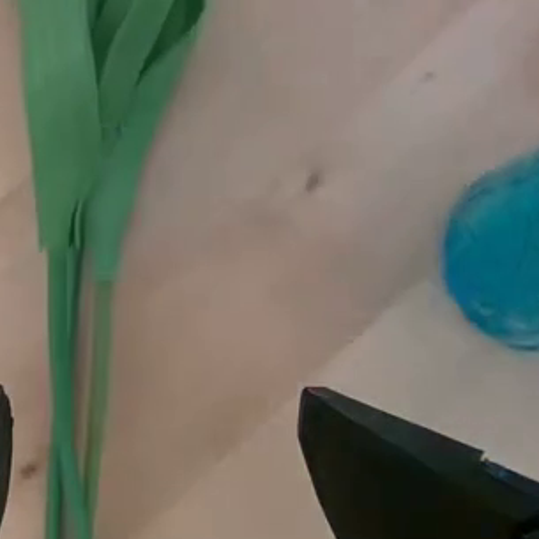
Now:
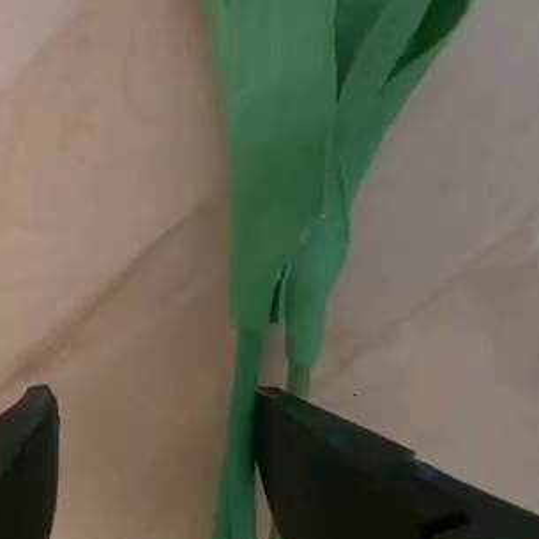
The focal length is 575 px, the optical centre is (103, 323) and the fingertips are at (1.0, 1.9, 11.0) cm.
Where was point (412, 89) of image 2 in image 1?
[180, 77]
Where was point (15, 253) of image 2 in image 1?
out of view
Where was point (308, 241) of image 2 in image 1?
[96, 182]
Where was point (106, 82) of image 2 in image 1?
out of view
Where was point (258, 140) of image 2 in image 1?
[46, 110]
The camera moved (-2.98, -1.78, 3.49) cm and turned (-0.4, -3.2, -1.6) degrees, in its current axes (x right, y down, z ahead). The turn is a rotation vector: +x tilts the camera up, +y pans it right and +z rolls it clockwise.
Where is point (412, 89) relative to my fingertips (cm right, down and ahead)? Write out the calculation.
Same point in image 1: (180, 77)
Lens distortion: small
With the camera's turn undone = (180, 77) rotated by (0.4, 3.2, 1.6) degrees = (220, 73)
Parallax in x = 220 − 412 = -192 px
Pixels from centre = 220 − 103 = 117 px
Depth = (focal length × move right − pixels from centre × move ahead) / parallax = (575 × (-2.98) − 117 × 3.49) / (-192) = (-1713.5 − 408.33) / (-192) = -2121.83 / (-192) = 11.1 cm
Right of the camera = (x − centre x) × depth / focal length = (412 − 103) × 11.1 / 575 = 6.0 cm
Down from the camera = (y − centre y) × depth / focal length = (89 − 323) × 11.1 / 575 = -4.5 cm
From the fingertips = (right, down, depth) − fingertips = (6.0, -4.5, 11.1) − (1.0, 1.9, 11.0) = (5.0, -6.4, 0.1) cm
Would closing now pinch that exact spot? no
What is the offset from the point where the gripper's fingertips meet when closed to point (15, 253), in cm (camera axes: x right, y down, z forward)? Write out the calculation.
Same point in image 1: out of view, so can't triangulate
Estimated depth ≈ 12.6 cm
Right of the camera = (x − centre x) × depth / focal length = (15 − 103) × 12.6 / 575 = -1.9 cm
Down from the camera = (y − centre y) × depth / focal length = (253 − 323) × 12.6 / 575 = -1.5 cm
From the fingertips = (right, down, depth) − fingertips = (-1.9, -1.5, 12.6) − (1.0, 1.9, 11.0) = (-2.9, -3.4, 1.6) cm
Would closing now pinch that exact spot? no
